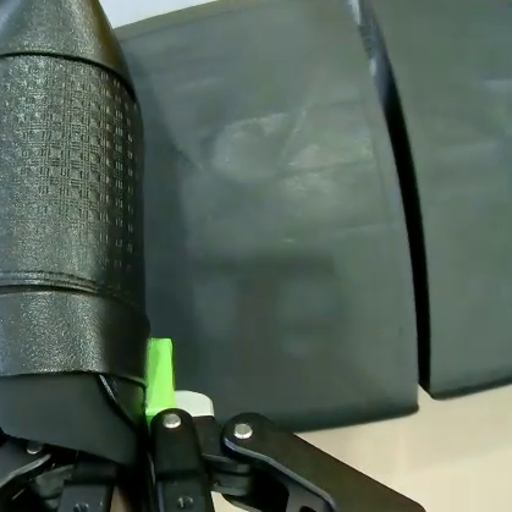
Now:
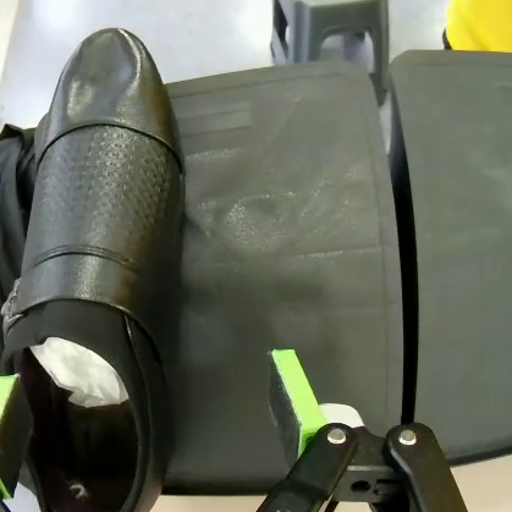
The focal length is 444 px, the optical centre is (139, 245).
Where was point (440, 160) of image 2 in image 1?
[428, 74]
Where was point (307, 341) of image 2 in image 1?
[310, 266]
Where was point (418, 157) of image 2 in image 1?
[405, 71]
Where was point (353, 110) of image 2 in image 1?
[334, 29]
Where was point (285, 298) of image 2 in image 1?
[283, 222]
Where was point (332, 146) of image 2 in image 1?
[317, 65]
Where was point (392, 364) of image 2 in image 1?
[401, 285]
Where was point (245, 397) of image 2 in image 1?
[250, 331]
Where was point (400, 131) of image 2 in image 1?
[384, 47]
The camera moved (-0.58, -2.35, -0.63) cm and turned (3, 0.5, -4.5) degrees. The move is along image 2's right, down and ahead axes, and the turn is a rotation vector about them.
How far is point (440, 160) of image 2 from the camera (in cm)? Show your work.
Same point in image 1: (428, 74)
Lens distortion: too large to triangulate
Estimated depth ≈ 21.0 cm
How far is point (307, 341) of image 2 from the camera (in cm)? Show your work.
Same point in image 1: (310, 266)
Lens distortion: too large to triangulate
Estimated depth ≈ 23.3 cm
